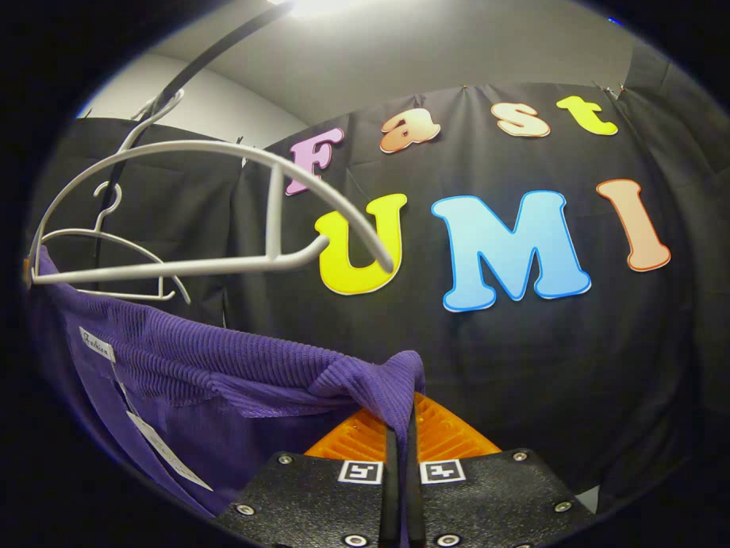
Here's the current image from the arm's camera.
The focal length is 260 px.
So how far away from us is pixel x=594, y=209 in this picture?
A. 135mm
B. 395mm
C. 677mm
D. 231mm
B
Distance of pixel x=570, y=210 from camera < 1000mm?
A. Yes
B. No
A
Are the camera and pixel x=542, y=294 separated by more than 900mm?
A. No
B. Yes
A
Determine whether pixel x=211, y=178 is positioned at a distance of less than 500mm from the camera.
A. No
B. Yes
A
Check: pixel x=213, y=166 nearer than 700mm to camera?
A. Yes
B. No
B
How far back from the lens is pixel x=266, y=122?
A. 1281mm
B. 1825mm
B
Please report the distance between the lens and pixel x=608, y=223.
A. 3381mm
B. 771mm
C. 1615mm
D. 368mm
D
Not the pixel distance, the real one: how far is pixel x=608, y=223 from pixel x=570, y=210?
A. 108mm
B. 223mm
A
